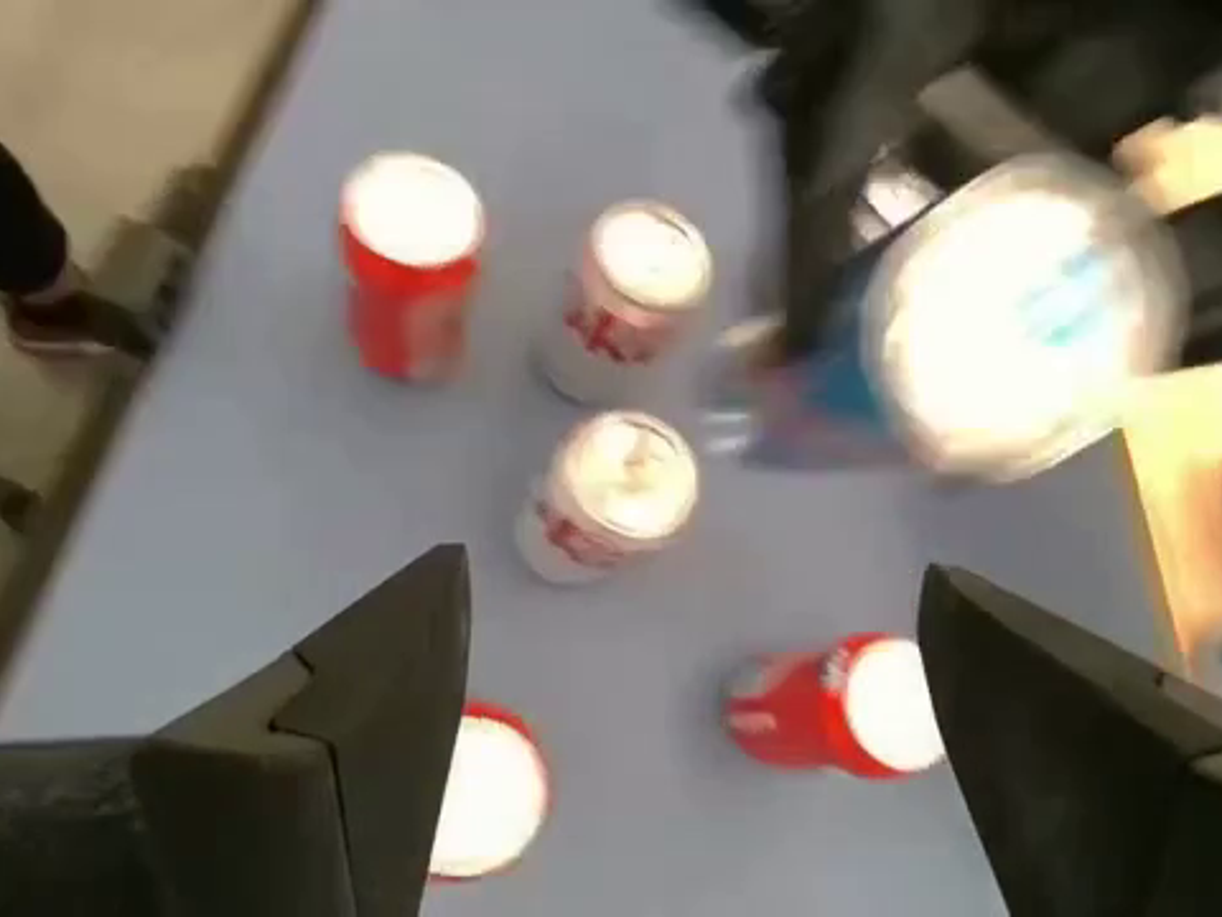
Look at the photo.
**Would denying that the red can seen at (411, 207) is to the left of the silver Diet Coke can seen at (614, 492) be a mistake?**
Yes.

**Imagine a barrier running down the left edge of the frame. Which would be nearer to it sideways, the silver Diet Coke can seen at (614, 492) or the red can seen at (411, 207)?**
The red can.

